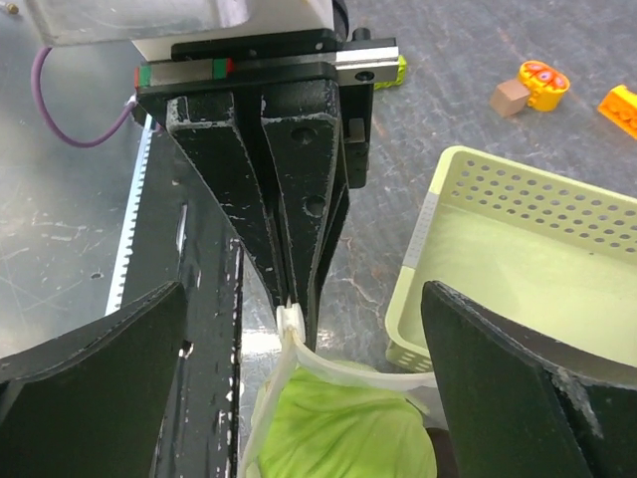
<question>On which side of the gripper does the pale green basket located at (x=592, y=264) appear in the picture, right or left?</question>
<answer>right</answer>
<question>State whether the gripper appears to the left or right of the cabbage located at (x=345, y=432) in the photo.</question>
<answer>left</answer>
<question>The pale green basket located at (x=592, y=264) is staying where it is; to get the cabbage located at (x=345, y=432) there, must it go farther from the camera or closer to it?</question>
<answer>farther</answer>
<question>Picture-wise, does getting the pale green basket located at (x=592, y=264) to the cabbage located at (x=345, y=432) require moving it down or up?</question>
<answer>down</answer>
